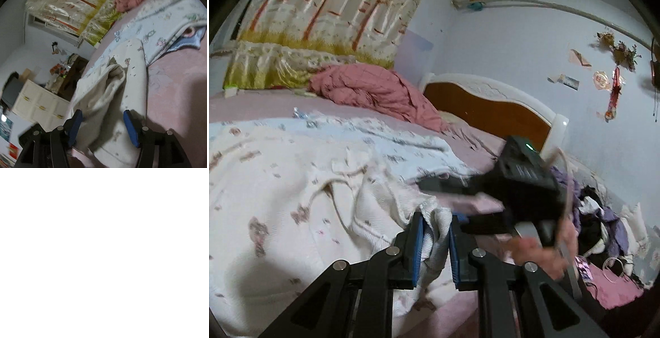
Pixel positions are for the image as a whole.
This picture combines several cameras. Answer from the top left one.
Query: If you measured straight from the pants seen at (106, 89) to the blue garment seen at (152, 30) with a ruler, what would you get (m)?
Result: ~0.184 metres
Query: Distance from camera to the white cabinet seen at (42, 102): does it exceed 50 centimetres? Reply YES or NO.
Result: YES
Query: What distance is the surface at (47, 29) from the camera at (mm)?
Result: ~1381 millimetres
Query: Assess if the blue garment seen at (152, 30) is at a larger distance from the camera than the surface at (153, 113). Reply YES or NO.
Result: YES
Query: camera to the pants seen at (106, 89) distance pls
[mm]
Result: ~166 millimetres
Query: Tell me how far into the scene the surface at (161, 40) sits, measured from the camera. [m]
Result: ~0.112 metres
